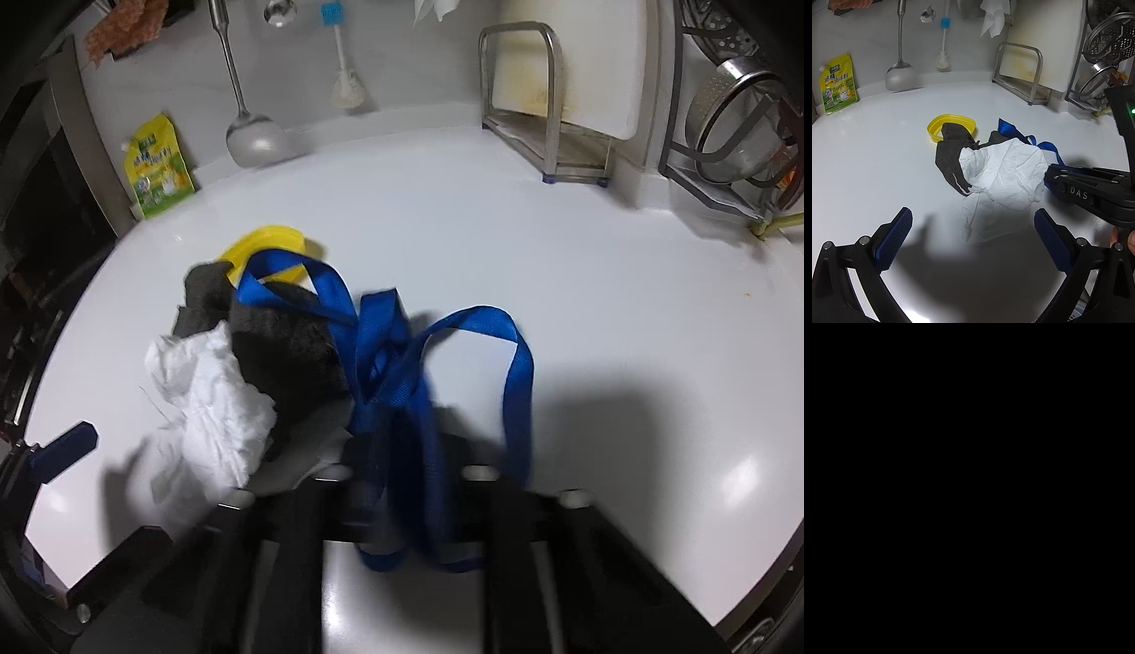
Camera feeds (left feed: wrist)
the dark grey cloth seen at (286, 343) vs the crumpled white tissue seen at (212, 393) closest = crumpled white tissue
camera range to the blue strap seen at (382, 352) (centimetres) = 13.0
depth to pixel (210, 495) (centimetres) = 9.6
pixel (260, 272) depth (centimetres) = 12.4
